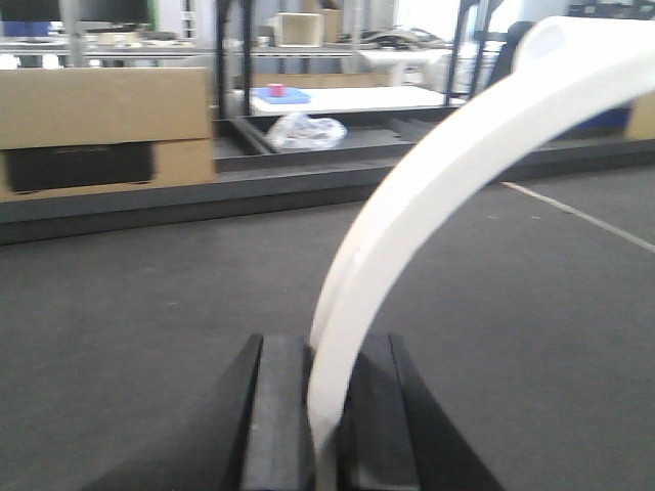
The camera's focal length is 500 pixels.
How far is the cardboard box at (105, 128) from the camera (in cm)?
92.2
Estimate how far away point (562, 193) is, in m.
1.231
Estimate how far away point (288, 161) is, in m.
1.359
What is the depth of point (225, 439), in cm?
7.7
